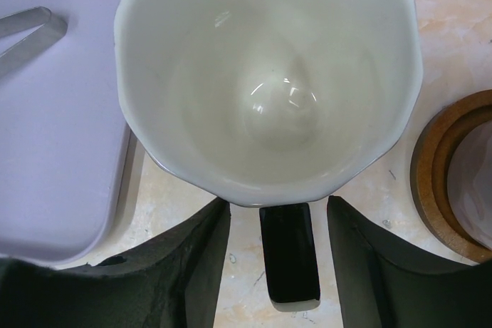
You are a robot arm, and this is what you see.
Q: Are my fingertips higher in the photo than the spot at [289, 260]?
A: Yes.
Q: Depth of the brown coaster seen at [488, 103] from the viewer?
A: Close to 18.9 cm.
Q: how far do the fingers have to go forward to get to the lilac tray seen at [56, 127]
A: Something like 6.6 cm.
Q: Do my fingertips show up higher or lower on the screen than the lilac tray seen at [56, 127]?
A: The fingertips are lower in the image.
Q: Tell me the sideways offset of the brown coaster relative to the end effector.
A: For the brown coaster: 12.8 cm right.
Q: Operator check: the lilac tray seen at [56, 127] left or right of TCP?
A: Pretty sure it's left.
